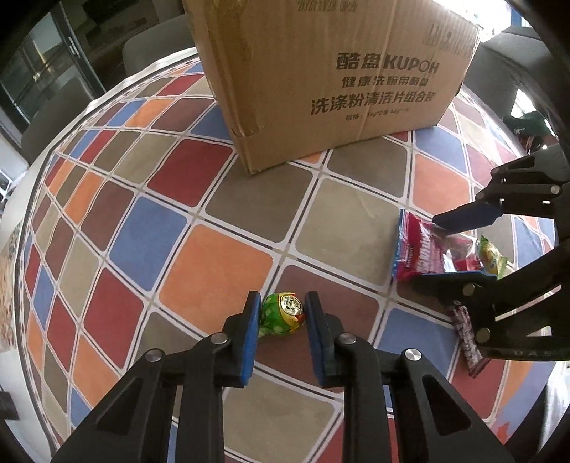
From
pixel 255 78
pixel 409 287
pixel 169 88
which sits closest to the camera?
pixel 255 78

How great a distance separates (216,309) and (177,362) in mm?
68

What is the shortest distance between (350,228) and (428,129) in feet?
0.577

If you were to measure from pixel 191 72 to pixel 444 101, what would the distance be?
383 millimetres

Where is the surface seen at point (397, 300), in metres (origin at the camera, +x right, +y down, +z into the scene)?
(0.078, 0.039, 0.130)

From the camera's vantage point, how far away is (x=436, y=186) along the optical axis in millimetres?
160

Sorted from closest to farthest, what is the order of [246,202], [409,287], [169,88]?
[409,287]
[246,202]
[169,88]

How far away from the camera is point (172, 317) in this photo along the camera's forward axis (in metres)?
0.135

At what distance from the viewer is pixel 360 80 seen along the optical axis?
0.357ft

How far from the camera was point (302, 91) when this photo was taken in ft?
0.355

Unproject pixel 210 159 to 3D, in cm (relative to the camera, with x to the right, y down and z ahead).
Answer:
(-6.6, -7.7, 18.3)

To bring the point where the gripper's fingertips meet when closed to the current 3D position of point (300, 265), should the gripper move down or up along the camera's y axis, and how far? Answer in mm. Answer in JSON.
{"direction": "up", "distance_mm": 20}

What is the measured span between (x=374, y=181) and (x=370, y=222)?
4.0cm

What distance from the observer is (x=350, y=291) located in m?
0.135

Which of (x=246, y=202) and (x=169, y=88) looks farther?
(x=169, y=88)

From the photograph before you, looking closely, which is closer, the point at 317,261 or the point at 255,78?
the point at 255,78

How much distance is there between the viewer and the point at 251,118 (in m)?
0.116

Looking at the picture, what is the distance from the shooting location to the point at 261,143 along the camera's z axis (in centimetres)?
14.0

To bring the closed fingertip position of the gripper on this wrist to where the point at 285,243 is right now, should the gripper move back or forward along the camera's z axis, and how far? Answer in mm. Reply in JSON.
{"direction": "forward", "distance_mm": 19}

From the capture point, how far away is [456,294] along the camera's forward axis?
8.8 cm

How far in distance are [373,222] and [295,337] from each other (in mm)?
97

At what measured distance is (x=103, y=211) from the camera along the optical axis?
17.5 centimetres

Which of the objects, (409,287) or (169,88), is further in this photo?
(169,88)

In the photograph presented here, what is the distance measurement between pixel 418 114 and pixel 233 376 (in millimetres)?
247

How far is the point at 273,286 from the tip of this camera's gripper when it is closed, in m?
0.012

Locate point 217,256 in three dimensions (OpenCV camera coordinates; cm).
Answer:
(-4.5, 1.0, 14.9)

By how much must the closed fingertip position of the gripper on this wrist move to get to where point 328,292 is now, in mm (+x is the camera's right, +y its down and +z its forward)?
(30, -3, 6)
